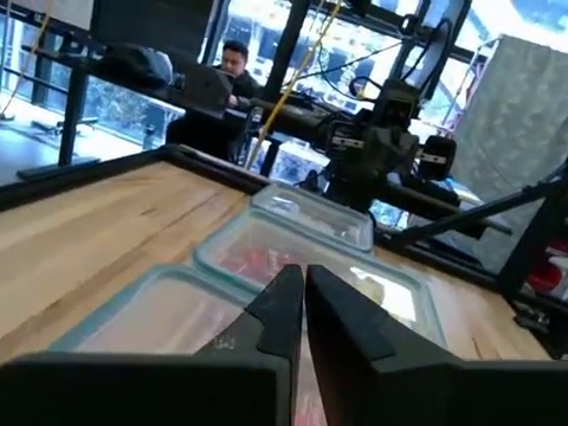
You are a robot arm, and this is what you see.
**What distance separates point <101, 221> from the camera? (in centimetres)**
Around 42.8 centimetres.

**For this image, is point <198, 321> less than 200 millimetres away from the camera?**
No.

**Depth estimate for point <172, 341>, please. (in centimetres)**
Around 30.4 centimetres.

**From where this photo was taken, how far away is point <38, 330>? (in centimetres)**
Around 27.0 centimetres.

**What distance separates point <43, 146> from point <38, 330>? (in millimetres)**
Around 2719 millimetres.

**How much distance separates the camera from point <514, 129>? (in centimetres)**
Around 259.6 centimetres.

